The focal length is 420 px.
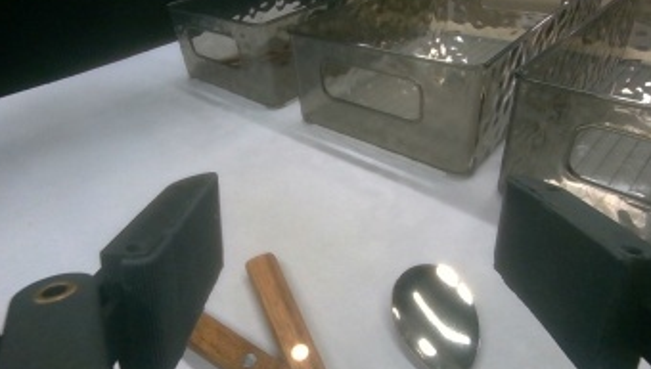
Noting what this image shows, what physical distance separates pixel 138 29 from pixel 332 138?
504 millimetres

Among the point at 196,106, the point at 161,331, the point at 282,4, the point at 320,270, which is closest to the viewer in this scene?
the point at 161,331

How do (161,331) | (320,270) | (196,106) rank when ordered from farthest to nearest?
1. (196,106)
2. (320,270)
3. (161,331)

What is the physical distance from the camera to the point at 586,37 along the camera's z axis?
273 mm

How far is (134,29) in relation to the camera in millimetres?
657

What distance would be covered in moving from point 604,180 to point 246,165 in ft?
0.77

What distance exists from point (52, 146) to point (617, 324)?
0.41 metres

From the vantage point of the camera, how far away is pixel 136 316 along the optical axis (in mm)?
66

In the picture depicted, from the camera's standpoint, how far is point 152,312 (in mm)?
66

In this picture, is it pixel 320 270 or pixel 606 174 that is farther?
pixel 606 174

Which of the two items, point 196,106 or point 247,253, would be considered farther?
point 196,106

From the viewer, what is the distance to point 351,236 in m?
0.24

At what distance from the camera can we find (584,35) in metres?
0.27

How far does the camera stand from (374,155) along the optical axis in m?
0.30

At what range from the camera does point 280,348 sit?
0.581ft

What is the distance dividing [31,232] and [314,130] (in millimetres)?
208

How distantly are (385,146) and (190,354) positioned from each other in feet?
0.60

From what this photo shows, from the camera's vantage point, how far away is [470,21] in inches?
18.53

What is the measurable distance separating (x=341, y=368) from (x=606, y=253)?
134mm

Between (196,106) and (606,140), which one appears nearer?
(606,140)

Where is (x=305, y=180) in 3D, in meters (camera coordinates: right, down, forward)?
(-0.014, -0.003, 0.285)

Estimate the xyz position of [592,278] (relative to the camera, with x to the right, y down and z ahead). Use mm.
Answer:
(46, 16, 72)

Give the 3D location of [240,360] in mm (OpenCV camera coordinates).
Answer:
(-33, 69, 165)
